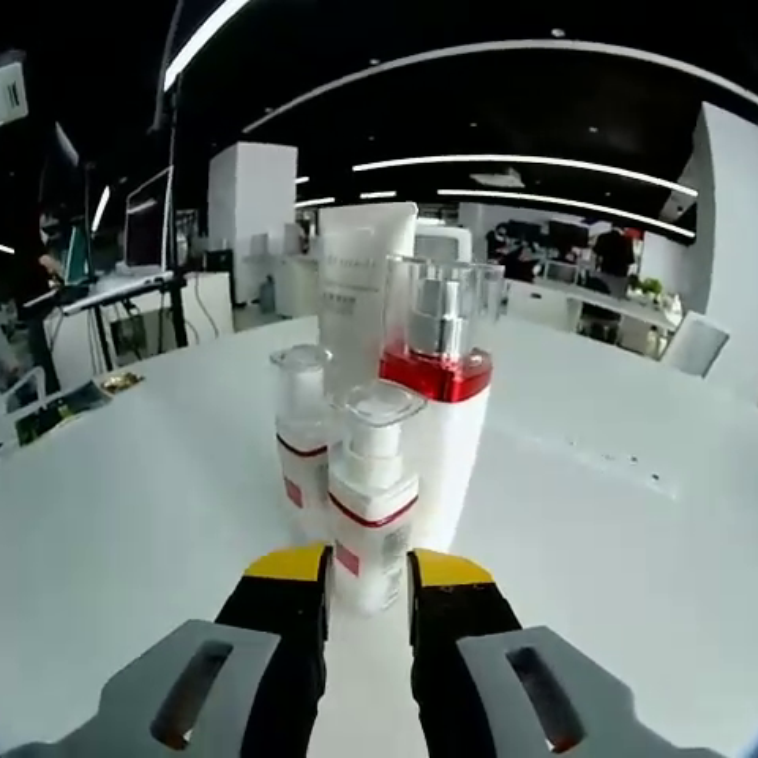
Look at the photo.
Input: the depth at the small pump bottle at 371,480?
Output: Its depth is about 11cm.
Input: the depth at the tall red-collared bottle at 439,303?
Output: Its depth is about 11cm.
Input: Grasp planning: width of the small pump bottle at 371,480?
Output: Roughly 3cm.
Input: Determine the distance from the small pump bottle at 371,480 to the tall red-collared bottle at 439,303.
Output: ~6cm
